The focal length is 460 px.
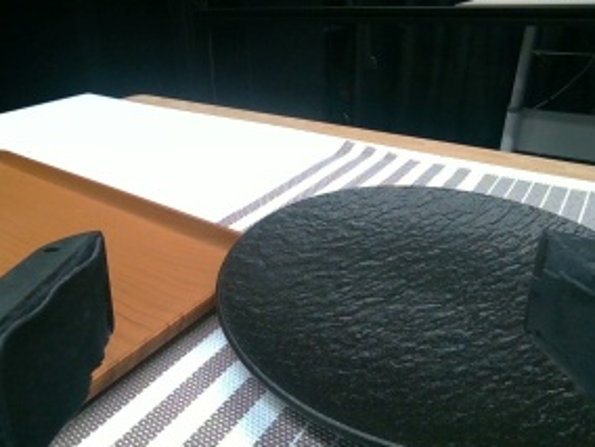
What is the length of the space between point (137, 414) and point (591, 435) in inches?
6.48

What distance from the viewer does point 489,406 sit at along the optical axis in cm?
16.8

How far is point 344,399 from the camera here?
168 millimetres

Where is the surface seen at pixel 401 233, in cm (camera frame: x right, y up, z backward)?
(6.4, -0.6, -28.5)

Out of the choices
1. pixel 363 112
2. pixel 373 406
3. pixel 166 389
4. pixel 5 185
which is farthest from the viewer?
pixel 363 112

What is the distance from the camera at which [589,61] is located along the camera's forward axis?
5.304ft

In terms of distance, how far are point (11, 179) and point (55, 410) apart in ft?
1.364

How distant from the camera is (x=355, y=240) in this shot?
0.916 ft

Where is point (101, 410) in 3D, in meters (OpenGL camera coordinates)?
(-0.082, -0.078, -0.186)

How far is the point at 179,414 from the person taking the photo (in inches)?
7.24

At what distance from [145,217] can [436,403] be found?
0.241 meters

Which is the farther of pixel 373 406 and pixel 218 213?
pixel 218 213

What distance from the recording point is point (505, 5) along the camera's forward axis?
111.1cm

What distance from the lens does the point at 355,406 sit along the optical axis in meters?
0.165

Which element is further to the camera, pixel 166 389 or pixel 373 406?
pixel 166 389

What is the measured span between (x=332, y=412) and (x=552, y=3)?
1.269 m

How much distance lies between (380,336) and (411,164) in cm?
24.7

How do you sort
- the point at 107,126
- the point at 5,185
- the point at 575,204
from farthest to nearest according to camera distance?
the point at 107,126 > the point at 5,185 > the point at 575,204

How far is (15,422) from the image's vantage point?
0.059 metres

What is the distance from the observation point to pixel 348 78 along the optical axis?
1.961 metres

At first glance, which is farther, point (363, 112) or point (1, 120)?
point (363, 112)

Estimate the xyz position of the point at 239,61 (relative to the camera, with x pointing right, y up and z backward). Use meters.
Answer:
(-0.201, 0.561, -1.568)

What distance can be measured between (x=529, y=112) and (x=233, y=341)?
1.676m
